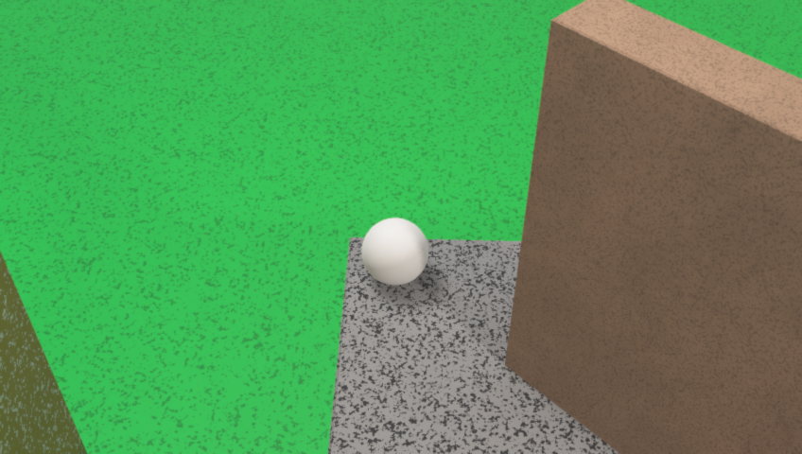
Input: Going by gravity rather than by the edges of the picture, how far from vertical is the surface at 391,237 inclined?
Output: 68°
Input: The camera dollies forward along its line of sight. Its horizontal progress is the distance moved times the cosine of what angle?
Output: 44°
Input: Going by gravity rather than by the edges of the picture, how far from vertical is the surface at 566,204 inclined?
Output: 0°
